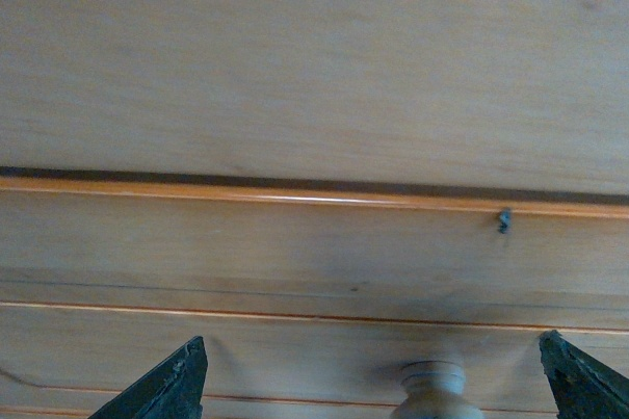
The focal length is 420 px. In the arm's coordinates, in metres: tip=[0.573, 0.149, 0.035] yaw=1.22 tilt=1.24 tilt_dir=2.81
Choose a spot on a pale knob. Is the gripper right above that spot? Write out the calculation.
Pale knob: pixel (436, 402)
Going straight down, the gripper lands at: (366, 347)
Offset right in the picture ~ 0.019 m
Offset up in the picture ~ -0.008 m
Picture right, in the arm's axes = (cos(yaw), sin(yaw)) = (cos(1.22), sin(1.22)) = (0.344, 0.939)
Picture up, in the arm's axes = (-sin(yaw), cos(yaw)) = (-0.939, 0.344)
Move = offset right * picture right + offset up * picture up = 0.019 * (0.344, 0.939) + (-0.008) * (-0.939, 0.344) = (0.014, 0.015) m
Target = tip + move = (0.573, 0.149) + (0.014, 0.015) = (0.587, 0.164) m
Distance to move = sqrt(0.014**2 + 0.015**2) = 0.021 m
Lined up (within 0.02 m)? 0.021 >= 0.02, so no
